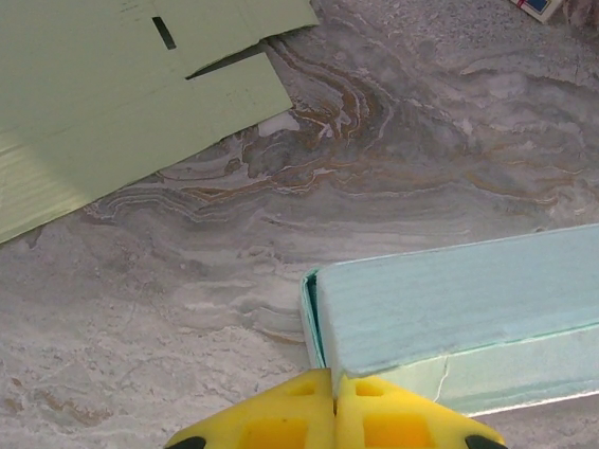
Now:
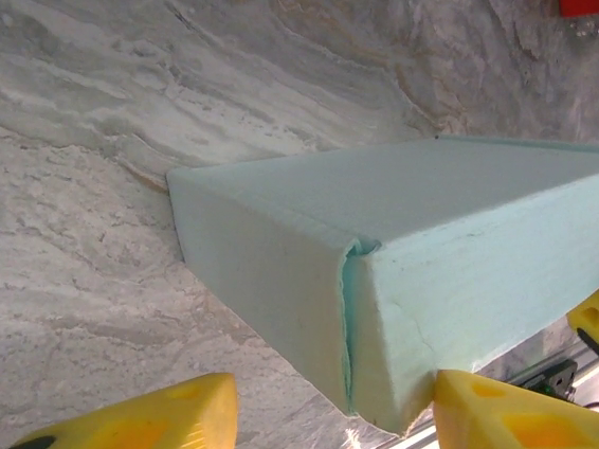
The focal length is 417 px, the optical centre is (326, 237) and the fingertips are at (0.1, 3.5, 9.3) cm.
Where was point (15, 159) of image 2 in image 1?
[197, 345]
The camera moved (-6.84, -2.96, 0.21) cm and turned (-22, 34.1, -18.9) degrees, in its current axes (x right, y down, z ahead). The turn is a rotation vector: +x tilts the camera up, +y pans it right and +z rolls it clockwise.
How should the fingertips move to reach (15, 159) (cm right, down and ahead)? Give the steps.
Same point in image 1: (197, 345)
Lens distortion: small
Without the rotation = (197, 345) rotated by (22, -34.1, 18.9) degrees = (-208, 62)
Shift in x = -208 - 15 = -223 px
Pixels from centre = -208 - 326 = -534 px
Depth = (focal length * move right - pixels from centre * move ahead) / shift = (417 * (-6.84) - (-534) * 0.21) / (-223) = (-2852.28 - (-112.14)) / (-223) = -2740.14 / (-223) = 12.3 cm
Right of the camera ~ -9.3 cm
Down from the camera ~ -2.4 cm
Offset = (right, down, depth) - fingertips = (-9.3, -2.4, 12.3) - (0.1, 3.5, 9.3) = (-9.4, -5.9, 3.0) cm
Would the fingertips close on that exact spot? no
